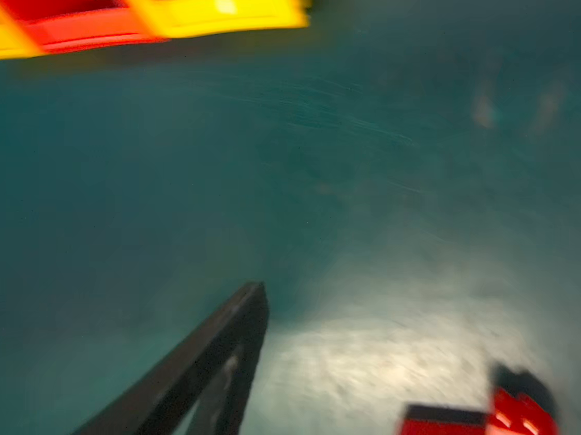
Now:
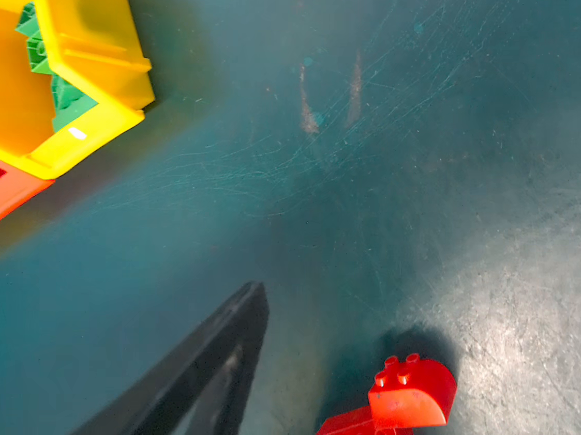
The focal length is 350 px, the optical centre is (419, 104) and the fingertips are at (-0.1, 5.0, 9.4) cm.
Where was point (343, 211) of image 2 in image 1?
[491, 220]
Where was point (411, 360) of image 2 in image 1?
[524, 401]
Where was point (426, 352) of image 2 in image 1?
[534, 397]
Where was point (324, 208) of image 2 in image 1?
[470, 208]
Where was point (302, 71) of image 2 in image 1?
[494, 60]
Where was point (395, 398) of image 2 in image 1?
out of view
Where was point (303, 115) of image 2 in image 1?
[477, 103]
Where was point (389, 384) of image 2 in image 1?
[510, 422]
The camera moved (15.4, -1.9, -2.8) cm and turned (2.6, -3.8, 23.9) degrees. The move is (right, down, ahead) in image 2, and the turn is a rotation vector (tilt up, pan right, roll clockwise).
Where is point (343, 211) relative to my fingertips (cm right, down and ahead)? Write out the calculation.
Same point in image 1: (491, 220)
Lens distortion: small
Corrected for the turn = (491, 220) rotated by (-2.6, 3.8, -23.9) degrees = (562, 194)
Disparity in x = 562 - 343 = 219 px
Pixels from centre = 562 - 419 = 143 px
Depth = (focal length × move right - pixels from centre × move ahead) / disparity = (350 × 15.4 - 143 × (-2.8)) / 219 = (5390 - (-400.4)) / 219 = 5790.4 / 219 = 26.4 cm
Right of the camera ≈ -5.8 cm
Down from the camera ≈ 7.5 cm
From the fingertips = (right, down, depth) - fingertips = (-5.8, 7.5, 26.4) - (-0.1, 5.0, 9.4) = (-5.7, 2.5, 17.0) cm
Would the fingertips close on that exact spot? no
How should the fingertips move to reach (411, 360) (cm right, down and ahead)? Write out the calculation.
Same point in image 1: (524, 401)
Lens distortion: small
Corrected for the turn = (524, 401) rotated by (-2.6, 3.8, -23.9) degrees = (678, 361)
Disparity in x = 678 - 411 = 267 px
Pixels from centre = 678 - 419 = 259 px
Depth = (focal length × move right - pixels from centre × move ahead) / disparity = (350 × 15.4 - 259 × (-2.8)) / 267 = (5390 - (-725.2)) / 267 = 6115.2 / 267 = 22.9 cm
Right of the camera ≈ -0.6 cm
Down from the camera ≈ 15.8 cm
From the fingertips = (right, down, depth) - fingertips = (-0.6, 15.8, 22.9) - (-0.1, 5.0, 9.4) = (-0.5, 10.8, 13.5) cm
Would the fingertips close on that exact spot? no
